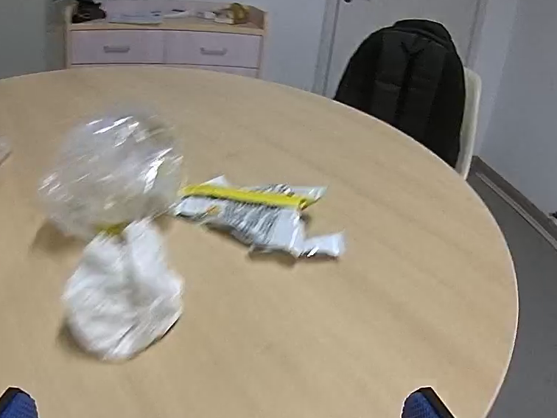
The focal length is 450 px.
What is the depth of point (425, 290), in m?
0.287
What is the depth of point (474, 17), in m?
2.090
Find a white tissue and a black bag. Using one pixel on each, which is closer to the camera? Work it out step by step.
White tissue: at (121, 299), depth ≈ 21.8 cm
Black bag: at (403, 77), depth ≈ 94.6 cm
Depths: 21.8 < 94.6
Closer to the camera: white tissue
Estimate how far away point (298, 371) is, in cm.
22.3
